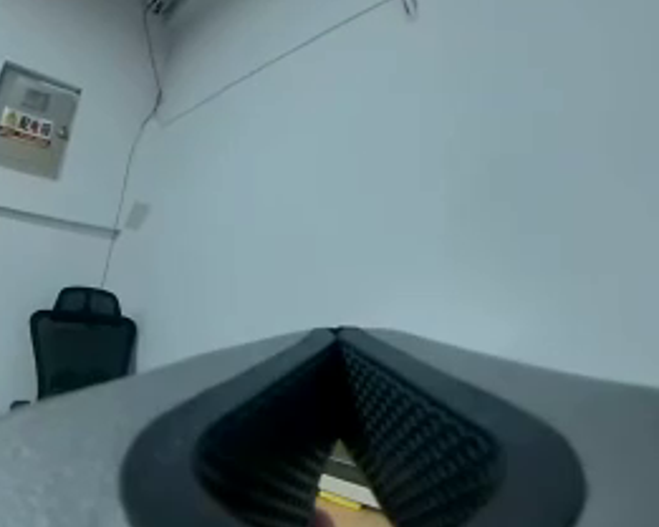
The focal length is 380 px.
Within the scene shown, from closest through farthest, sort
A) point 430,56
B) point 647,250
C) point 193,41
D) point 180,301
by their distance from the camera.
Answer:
point 647,250 → point 430,56 → point 180,301 → point 193,41

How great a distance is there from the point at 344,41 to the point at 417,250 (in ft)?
2.550

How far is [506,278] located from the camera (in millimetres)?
826

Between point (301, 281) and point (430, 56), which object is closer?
point (430, 56)

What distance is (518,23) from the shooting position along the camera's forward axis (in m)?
0.782

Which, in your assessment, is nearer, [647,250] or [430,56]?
[647,250]

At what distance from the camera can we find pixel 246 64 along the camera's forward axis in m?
1.526

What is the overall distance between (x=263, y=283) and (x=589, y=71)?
1.144 m

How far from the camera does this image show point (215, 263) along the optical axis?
1517 millimetres

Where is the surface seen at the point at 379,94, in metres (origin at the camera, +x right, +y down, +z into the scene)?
(0.157, -0.504, 1.059)

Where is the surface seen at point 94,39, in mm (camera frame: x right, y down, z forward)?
(-1433, -1261, 1768)

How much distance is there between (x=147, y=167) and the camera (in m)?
2.018

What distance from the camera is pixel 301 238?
122.8cm

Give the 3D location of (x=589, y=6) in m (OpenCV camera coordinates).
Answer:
(0.645, -0.575, 0.666)

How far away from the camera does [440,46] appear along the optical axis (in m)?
0.926

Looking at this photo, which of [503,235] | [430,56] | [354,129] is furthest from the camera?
[354,129]

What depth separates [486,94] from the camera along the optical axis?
84.9 cm

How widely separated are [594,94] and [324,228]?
81.4 centimetres

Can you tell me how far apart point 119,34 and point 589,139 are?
250.9 cm

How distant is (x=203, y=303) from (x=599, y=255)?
4.483 ft

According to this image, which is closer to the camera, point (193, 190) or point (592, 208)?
point (592, 208)

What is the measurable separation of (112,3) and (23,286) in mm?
1775

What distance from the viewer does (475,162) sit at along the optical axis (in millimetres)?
872
